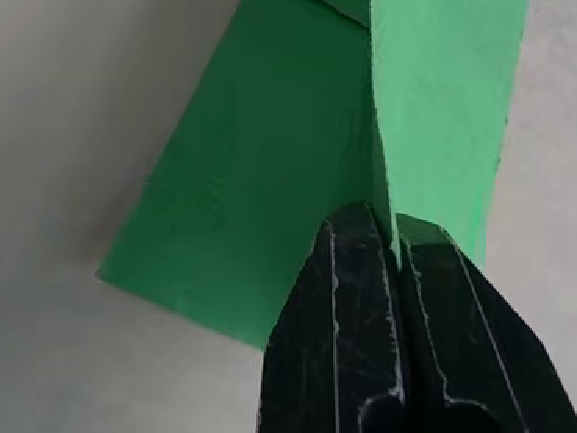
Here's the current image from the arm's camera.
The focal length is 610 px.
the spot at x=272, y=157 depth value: 4.9 in
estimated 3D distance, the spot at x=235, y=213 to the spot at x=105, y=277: 1.0 in
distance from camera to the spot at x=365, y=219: 3.5 in
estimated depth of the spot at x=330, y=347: 2.5 in
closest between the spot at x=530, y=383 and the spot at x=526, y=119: The spot at x=530, y=383
